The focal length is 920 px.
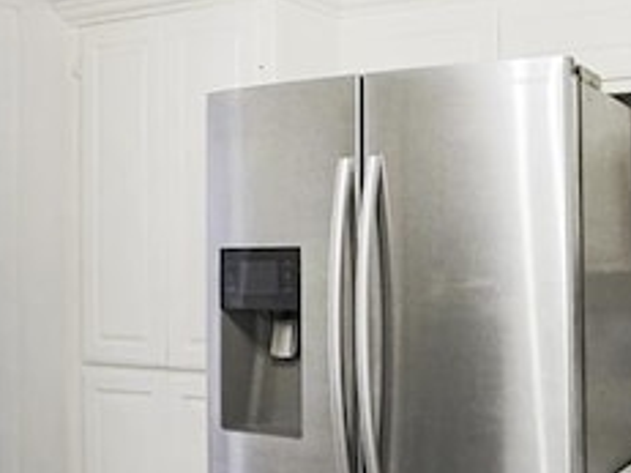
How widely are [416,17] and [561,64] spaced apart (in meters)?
0.87

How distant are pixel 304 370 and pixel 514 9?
107cm

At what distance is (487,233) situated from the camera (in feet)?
5.68

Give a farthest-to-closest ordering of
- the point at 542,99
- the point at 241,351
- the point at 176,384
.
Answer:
1. the point at 176,384
2. the point at 241,351
3. the point at 542,99

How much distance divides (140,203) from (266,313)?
691 mm

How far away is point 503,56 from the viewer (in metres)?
2.32

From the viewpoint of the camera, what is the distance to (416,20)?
2481 mm

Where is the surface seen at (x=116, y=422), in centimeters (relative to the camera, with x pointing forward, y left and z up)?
(268, 53, -52)

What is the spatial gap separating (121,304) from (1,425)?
0.45 m

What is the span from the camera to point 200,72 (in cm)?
254

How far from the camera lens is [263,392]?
2.09 meters

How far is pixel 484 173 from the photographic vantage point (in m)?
1.74

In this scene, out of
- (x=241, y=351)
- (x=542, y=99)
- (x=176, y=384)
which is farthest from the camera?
(x=176, y=384)

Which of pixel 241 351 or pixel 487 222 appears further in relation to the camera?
pixel 241 351

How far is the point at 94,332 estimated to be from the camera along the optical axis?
108 inches

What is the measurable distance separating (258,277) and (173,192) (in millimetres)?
616

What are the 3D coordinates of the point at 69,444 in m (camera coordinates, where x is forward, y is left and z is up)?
(2.79, 0.68, -0.60)

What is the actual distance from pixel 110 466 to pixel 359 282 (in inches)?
47.0

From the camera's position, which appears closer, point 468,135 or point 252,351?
point 468,135

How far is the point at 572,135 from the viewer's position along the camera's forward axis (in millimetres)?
1674

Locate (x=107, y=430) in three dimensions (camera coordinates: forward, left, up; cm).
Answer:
(270, 56, -54)

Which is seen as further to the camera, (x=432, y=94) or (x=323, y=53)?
(x=323, y=53)

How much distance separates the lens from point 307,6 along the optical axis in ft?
8.23
